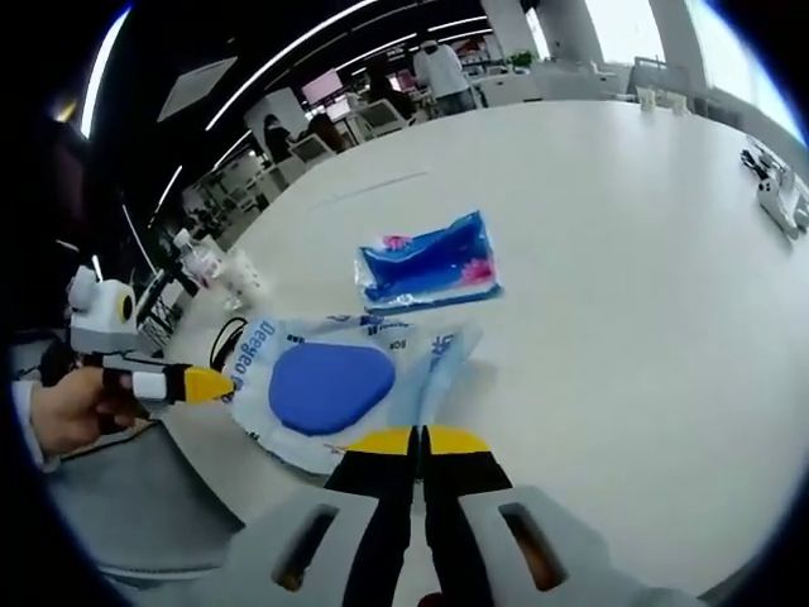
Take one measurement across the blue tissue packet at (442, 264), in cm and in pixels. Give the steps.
True size ≈ 13.1 cm
Edge pixels: (359, 288), (492, 251)
Apparent size = √((492 - 359)² + (288 - 251)²) = 138 px
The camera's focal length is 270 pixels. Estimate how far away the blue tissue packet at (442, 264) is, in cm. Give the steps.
Depth = focal length · true size / apparent size = 270 · 13.1 / 138 = 25.6 cm
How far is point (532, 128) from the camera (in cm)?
46.8
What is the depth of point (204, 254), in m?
0.338
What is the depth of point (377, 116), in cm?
218.9
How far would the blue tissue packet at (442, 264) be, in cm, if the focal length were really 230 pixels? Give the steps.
Depth = focal length · true size / apparent size = 230 · 13.1 / 138 = 21.8 cm
